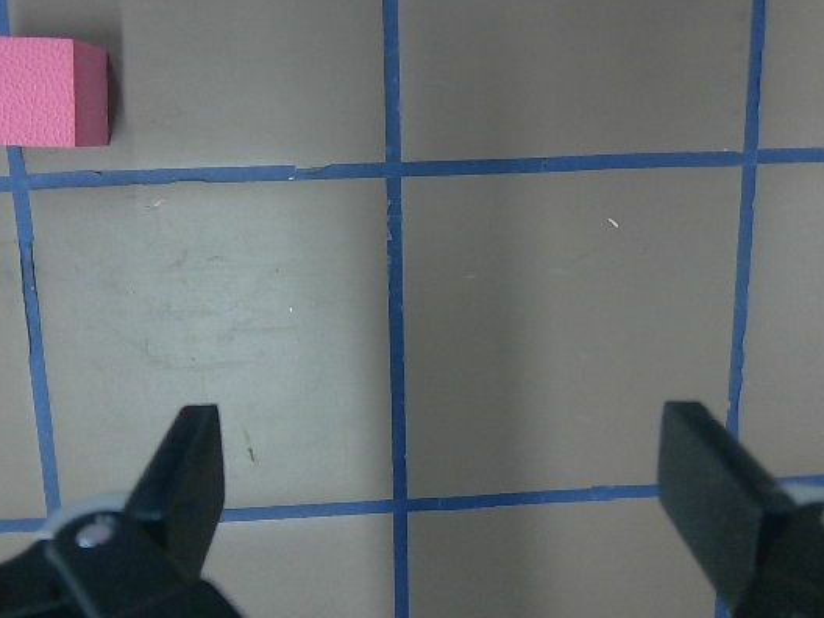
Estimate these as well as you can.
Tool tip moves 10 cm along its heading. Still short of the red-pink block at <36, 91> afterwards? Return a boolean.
True
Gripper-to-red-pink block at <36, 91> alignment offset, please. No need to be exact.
The move is 21 cm left and 7 cm up.
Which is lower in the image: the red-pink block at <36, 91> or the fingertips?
In the image, the fingertips appear lower than the red-pink block at <36, 91>.
